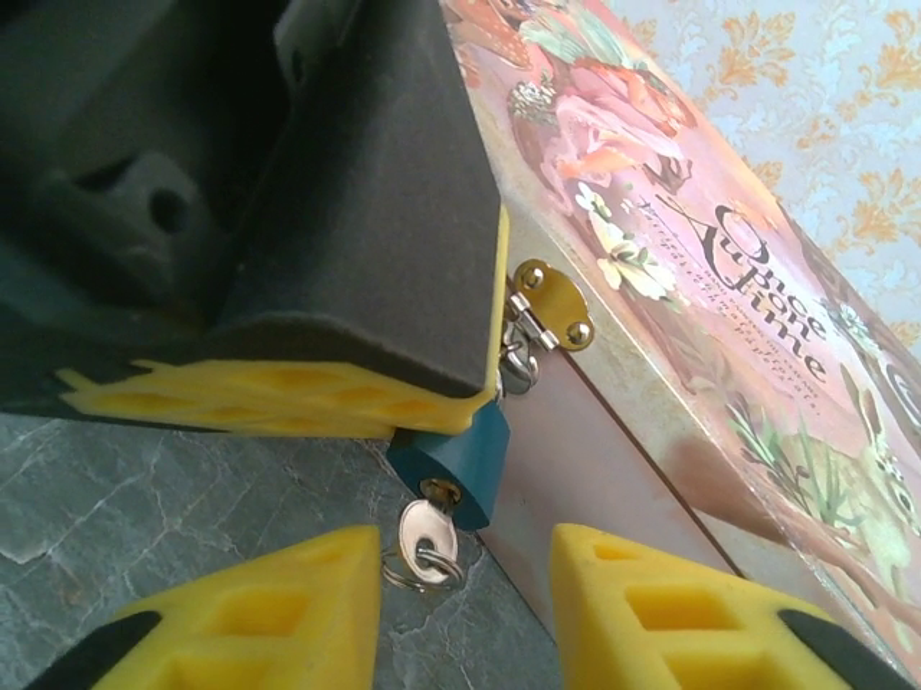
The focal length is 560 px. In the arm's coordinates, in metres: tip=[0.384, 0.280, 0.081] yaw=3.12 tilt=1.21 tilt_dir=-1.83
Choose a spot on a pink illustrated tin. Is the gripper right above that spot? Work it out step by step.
Pink illustrated tin: at (691, 286)
Where the gripper would land: (433, 570)
Error right in the picture ≈ 0.054 m
Error up in the picture ≈ 0.073 m
Picture right, in the arm's axes = (cos(yaw), sin(yaw)) = (cos(3.12), sin(3.12)) = (-1.000, 0.022)
Picture up, in the arm's axes = (-sin(yaw), cos(yaw)) = (-0.022, -1.000)
Move = error right × picture right + error up × picture up = 0.054 × (-1.000, 0.022) + 0.073 × (-0.022, -1.000) = (-0.056, -0.072) m
Target = tip + move = (0.384, 0.280) + (-0.056, -0.072) = (0.328, 0.208) m
Distance to move = √((-0.056)² + (-0.072)²) = 0.091 m
Lined up (within 0.02 m)? 0.091 ≥ 0.02, so no
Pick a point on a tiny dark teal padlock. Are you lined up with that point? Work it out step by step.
Tiny dark teal padlock: at (454, 460)
Where the gripper would land: (433, 570)
Error right in the picture ≈ -0.011 m (measured parallel to the ground, though from here the point appears right of the landing spot)
Error up in the picture ≈ 0.009 m
Picture right, in the arm's axes = (cos(yaw), sin(yaw)) = (cos(3.12), sin(3.12)) = (-1.000, 0.022)
Picture up, in the arm's axes = (-sin(yaw), cos(yaw)) = (-0.022, -1.000)
Move = error right × picture right + error up × picture up = -0.011 × (-1.000, 0.022) + 0.009 × (-0.022, -1.000) = (0.011, -0.009) m
Target = tip + move = (0.384, 0.280) + (0.011, -0.009) = (0.395, 0.271) m
Distance to move = √(0.011² + (-0.009)²) = 0.014 m
Lined up (within 0.02 m)? 0.014 < 0.02, so yes
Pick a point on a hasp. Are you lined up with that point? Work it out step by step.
Hasp: at (551, 305)
Where the gripper would land: (433, 570)
Error right in the picture ≈ 0.013 m
Error up in the picture ≈ 0.052 m
Picture right, in the arm's axes = (cos(yaw), sin(yaw)) = (cos(3.12), sin(3.12)) = (-1.000, 0.022)
Picture up, in the arm's axes = (-sin(yaw), cos(yaw)) = (-0.022, -1.000)
Move = error right × picture right + error up × picture up = 0.013 × (-1.000, 0.022) + 0.052 × (-0.022, -1.000) = (-0.014, -0.052) m
Target = tip + move = (0.384, 0.280) + (-0.014, -0.052) = (0.370, 0.228) m
Distance to move = √((-0.014)² + (-0.052)²) = 0.054 m
Lined up (within 0.02 m)? 0.054 ≥ 0.02, so no
